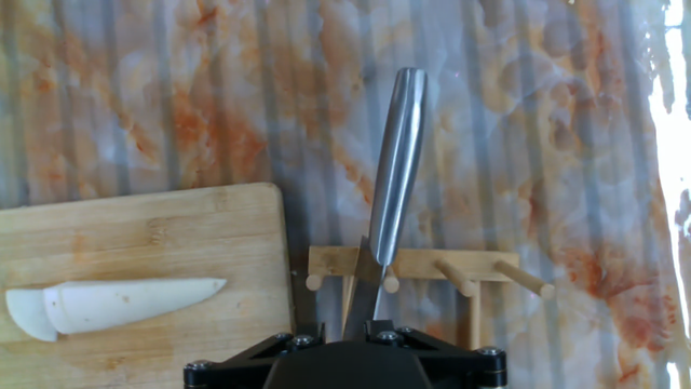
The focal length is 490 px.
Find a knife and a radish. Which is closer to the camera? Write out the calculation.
Knife: pixel (400, 157), depth: about 28.2 cm
Radish: pixel (78, 307), depth: about 33.8 cm
Depths: 28.2 < 33.8
Closer: knife
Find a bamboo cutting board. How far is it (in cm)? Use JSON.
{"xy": [200, 232], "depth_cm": 36.5}
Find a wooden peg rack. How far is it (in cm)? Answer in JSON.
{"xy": [425, 266], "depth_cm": 36.6}
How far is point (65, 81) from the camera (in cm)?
38.5
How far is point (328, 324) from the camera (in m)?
0.379
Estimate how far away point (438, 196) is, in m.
0.379
